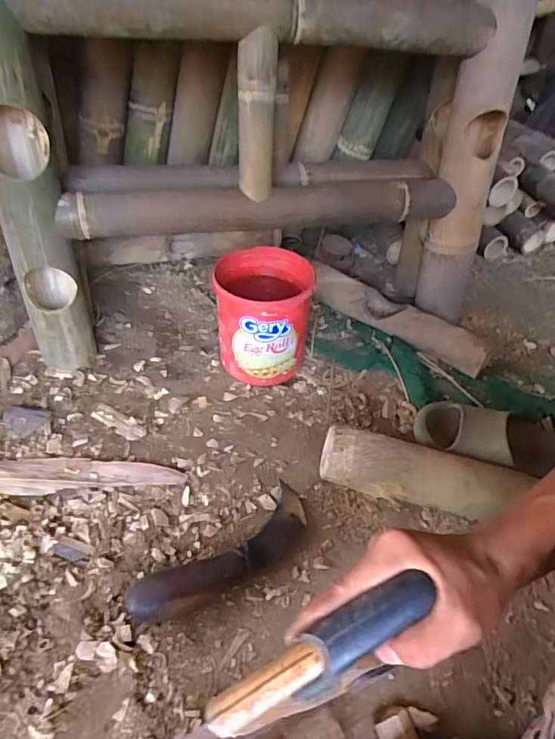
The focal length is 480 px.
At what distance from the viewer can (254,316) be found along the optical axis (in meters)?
0.620

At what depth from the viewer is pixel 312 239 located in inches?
38.70

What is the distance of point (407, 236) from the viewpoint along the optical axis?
2.916 feet

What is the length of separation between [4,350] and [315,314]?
492 millimetres

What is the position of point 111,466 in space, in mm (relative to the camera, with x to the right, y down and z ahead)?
(-206, 121, 590)

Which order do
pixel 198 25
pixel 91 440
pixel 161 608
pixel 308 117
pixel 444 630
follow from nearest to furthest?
pixel 444 630
pixel 161 608
pixel 198 25
pixel 91 440
pixel 308 117

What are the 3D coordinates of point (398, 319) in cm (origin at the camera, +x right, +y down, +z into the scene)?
(20.1, -8.3, 78.8)

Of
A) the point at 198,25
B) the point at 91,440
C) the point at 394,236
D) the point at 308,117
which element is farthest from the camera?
the point at 394,236

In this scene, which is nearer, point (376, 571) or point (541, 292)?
point (376, 571)

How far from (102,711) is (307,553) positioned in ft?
0.788

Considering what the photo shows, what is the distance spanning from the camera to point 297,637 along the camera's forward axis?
0.913 ft

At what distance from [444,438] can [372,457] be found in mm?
127

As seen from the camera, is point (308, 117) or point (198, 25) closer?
point (198, 25)

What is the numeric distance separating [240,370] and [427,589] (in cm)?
46.4

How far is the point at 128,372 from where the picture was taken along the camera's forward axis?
70.6cm

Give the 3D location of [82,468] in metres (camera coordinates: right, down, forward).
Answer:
(-0.240, 0.121, 0.585)

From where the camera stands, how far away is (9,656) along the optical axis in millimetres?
443

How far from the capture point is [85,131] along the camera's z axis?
0.721m

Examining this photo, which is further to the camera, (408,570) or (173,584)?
(173,584)

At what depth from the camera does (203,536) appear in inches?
21.19

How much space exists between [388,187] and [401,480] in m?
0.442

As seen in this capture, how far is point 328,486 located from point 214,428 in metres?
0.174

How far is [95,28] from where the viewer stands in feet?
1.610
